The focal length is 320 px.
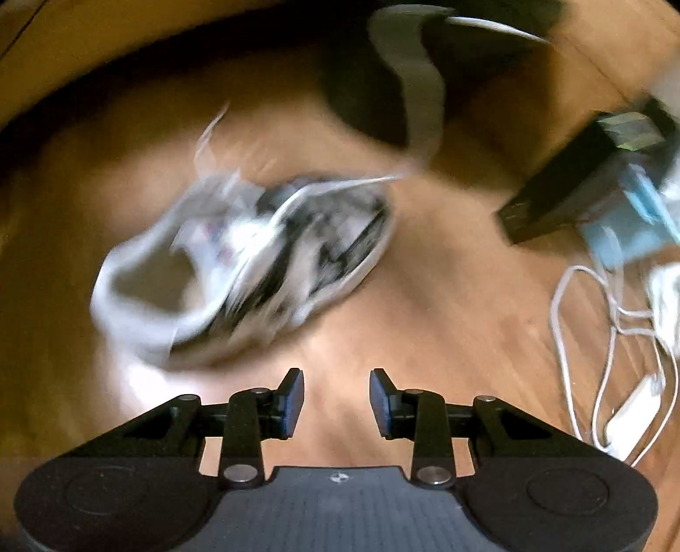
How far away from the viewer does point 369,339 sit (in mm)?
310

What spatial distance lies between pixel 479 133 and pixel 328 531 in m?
0.583

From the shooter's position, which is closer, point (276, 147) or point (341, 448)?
point (341, 448)

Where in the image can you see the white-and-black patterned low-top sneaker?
(248, 263)

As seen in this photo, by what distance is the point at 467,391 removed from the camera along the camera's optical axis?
30.9cm

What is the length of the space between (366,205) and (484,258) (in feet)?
0.606

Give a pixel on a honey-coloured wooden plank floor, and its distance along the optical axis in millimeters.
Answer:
(459, 307), 348 millimeters

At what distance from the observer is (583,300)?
1.339 feet

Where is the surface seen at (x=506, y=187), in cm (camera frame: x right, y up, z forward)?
(26.4, 14.5, 46.1)

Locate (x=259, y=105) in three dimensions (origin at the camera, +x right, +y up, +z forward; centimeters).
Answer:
(-11.4, 24.9, 41.5)

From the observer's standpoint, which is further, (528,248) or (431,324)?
(528,248)

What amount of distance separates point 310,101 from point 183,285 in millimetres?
335

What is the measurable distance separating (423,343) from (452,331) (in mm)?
40

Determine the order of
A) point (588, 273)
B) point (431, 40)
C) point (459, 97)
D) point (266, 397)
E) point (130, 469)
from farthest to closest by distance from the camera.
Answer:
point (588, 273)
point (459, 97)
point (431, 40)
point (266, 397)
point (130, 469)

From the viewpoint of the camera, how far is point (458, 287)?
35.8 centimetres

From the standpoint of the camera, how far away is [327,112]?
434 mm

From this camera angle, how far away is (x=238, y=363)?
27.3cm

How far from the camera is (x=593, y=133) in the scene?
9.22 inches

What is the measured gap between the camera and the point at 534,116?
1.260 ft
